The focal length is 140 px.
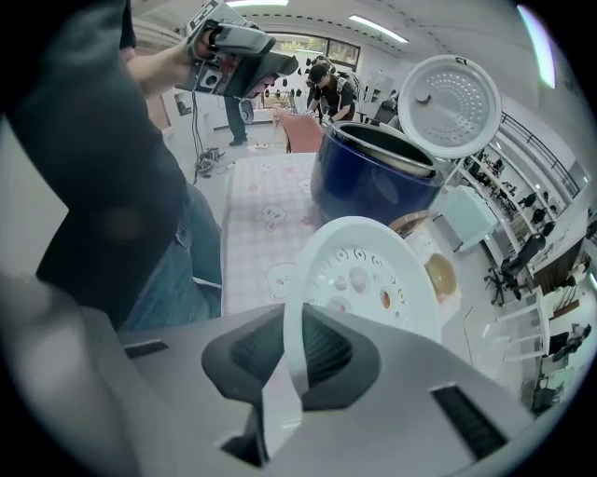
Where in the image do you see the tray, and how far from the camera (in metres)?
(373,280), 0.154 metres

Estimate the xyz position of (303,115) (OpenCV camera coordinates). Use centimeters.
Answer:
(4.9, -96.2, 92.5)

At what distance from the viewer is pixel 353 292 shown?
0.146 meters

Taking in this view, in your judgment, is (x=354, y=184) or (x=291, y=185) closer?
(x=354, y=184)

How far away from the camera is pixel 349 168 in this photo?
0.656 ft

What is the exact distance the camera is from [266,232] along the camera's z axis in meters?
0.351

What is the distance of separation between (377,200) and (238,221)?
330 mm

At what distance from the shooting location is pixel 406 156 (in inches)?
10.86

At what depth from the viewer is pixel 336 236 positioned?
14.0cm

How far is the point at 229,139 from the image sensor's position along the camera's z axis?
8.401 ft

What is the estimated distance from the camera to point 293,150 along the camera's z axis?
51.44 inches

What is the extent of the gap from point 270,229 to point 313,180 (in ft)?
0.532

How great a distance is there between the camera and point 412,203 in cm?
18.8

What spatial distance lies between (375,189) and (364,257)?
0.111 metres

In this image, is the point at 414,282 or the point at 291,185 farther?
the point at 291,185

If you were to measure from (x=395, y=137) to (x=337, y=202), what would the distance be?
0.271 meters

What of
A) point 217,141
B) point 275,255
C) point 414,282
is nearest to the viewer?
point 414,282

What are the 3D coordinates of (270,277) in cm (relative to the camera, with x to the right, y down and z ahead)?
(-5.6, 8.8, 29.0)
